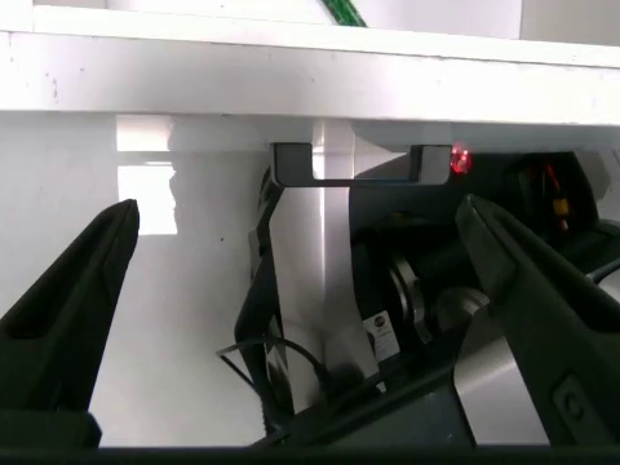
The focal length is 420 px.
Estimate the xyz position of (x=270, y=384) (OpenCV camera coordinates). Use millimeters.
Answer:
(-50, 189, 521)

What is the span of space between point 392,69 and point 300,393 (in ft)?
1.499

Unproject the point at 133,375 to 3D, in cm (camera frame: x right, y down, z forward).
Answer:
(-29.5, 23.8, 67.7)

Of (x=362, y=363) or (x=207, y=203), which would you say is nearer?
(x=362, y=363)

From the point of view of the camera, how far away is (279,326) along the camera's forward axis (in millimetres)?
516

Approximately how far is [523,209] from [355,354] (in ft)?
1.022

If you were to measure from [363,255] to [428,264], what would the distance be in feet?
0.304

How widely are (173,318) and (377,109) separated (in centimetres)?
64.2

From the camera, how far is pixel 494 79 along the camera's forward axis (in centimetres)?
11.8

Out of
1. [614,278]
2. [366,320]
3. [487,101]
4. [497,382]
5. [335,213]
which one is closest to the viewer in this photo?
[487,101]

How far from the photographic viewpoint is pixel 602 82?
0.422 ft

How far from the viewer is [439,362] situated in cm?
27.8

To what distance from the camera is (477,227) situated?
12.5cm

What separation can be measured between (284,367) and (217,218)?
294mm

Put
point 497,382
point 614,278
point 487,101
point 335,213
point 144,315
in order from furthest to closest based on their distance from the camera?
point 144,315 > point 335,213 > point 614,278 > point 497,382 > point 487,101

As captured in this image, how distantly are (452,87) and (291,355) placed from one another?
0.428 meters

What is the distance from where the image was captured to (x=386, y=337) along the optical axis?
1.863 ft

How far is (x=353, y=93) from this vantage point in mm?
106

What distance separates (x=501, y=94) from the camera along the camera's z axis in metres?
0.119

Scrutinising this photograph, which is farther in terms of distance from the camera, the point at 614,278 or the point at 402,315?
the point at 402,315

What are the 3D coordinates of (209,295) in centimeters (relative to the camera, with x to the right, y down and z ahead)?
(-16.8, 10.4, 69.1)

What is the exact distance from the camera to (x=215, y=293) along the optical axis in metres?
0.698
